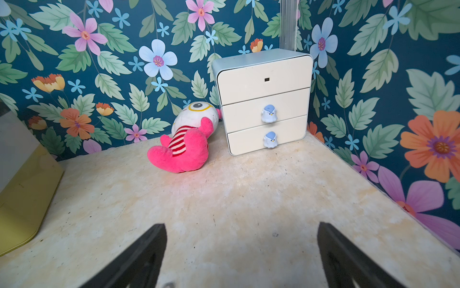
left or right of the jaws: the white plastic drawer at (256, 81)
right

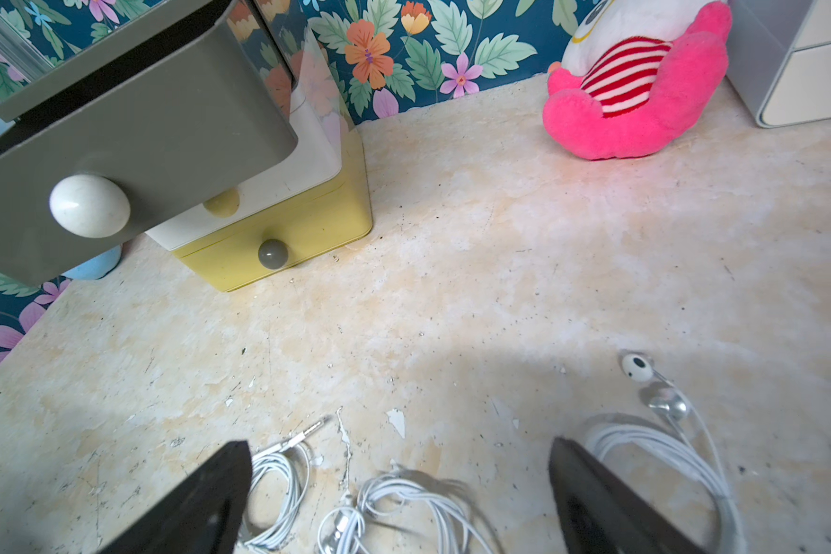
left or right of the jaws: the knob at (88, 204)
left

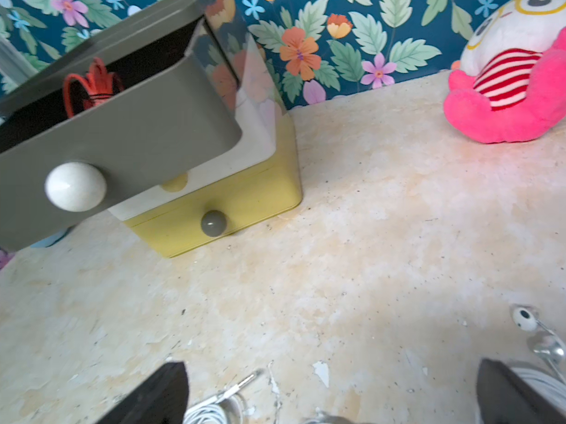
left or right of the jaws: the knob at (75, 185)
left

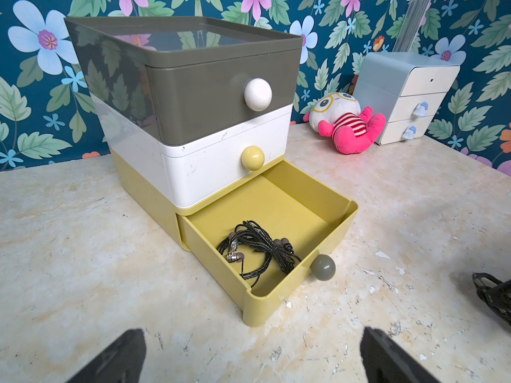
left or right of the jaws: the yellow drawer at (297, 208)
right

